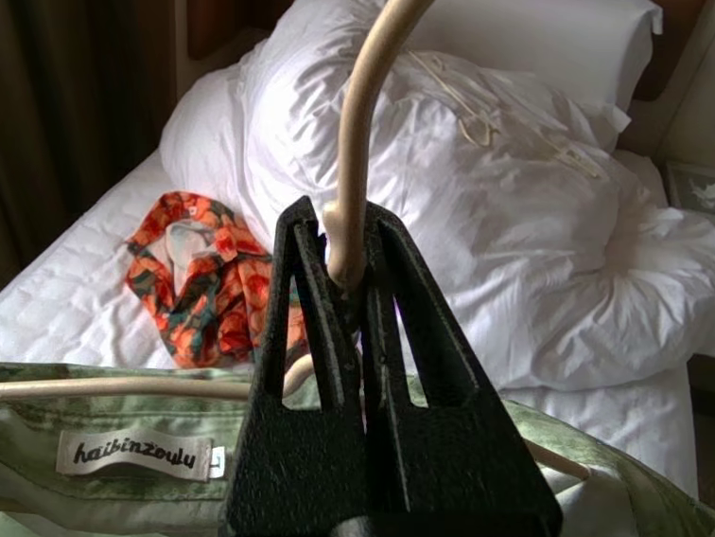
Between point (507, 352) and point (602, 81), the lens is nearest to point (507, 352).
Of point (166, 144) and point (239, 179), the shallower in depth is point (239, 179).
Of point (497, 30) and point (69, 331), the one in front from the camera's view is point (69, 331).
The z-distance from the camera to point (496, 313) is 0.94 m.
